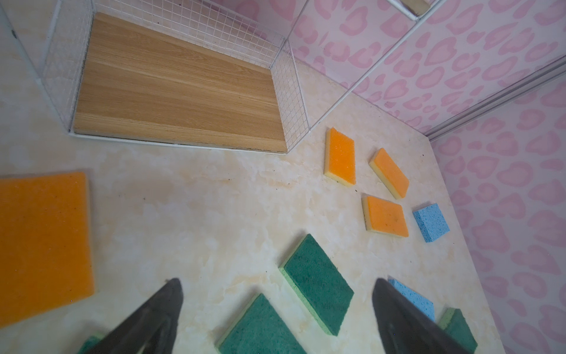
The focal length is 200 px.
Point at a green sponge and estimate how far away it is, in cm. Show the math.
Pixel: (315, 279)
Edges: (294, 250), (343, 318)
Size in the image = √((343 − 294)² + (318 − 250)²) = 84 px
Real size ≈ 11.8 cm
Distance = focal length × real size ÷ size in the image = 200 × 11.8 ÷ 84 = 28.1 cm
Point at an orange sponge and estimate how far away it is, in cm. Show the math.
Pixel: (339, 154)
Edges: (339, 132), (339, 182)
Size in the image = 182 − 132 = 50 px
Real size ≈ 11.5 cm
Distance = focal length × real size ÷ size in the image = 200 × 11.5 ÷ 50 = 46.0 cm
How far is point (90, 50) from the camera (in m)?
0.262
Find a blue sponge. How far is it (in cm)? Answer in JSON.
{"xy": [429, 216], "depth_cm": 52.2}
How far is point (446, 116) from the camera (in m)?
0.732
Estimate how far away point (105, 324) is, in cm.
18.8
